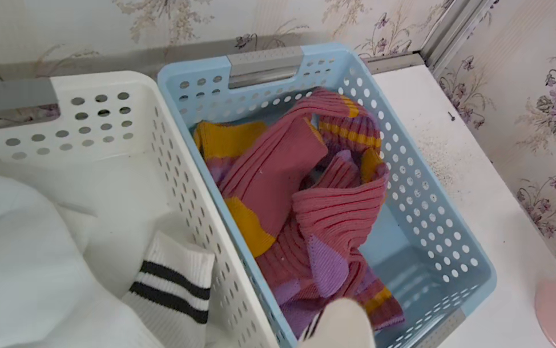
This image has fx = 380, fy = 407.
Tell me the distance from the viewpoint to the spot at pixel (15, 278).
around 28.8 centimeters
Distance from camera: which is greater, the spot at pixel (91, 28) or the spot at pixel (464, 195)?
the spot at pixel (464, 195)
Could you check which is nearer to the camera, the spot at pixel (210, 329) or the spot at pixel (136, 195)?
the spot at pixel (210, 329)
